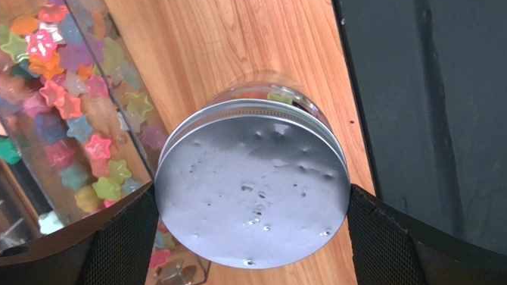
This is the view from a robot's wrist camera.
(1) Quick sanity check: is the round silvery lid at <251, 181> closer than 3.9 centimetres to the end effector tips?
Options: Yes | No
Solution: Yes
